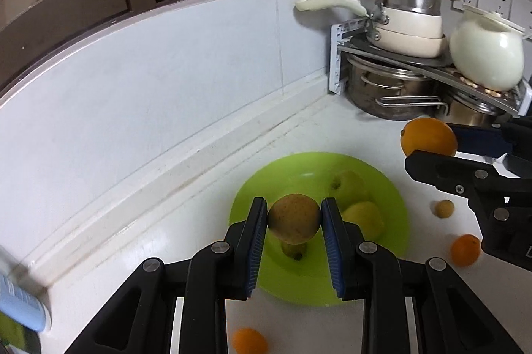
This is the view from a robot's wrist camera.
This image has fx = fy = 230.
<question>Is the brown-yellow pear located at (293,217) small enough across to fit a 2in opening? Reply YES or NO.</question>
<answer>YES</answer>
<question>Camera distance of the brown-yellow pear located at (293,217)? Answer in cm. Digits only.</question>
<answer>11.2</answer>
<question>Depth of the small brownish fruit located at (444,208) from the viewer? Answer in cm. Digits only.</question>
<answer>26.1</answer>
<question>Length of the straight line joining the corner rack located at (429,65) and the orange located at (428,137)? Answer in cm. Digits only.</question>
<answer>31.7</answer>
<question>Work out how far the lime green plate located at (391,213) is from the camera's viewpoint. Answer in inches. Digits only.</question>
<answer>10.6</answer>
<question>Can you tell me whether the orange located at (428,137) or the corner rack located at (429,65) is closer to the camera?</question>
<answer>orange</answer>
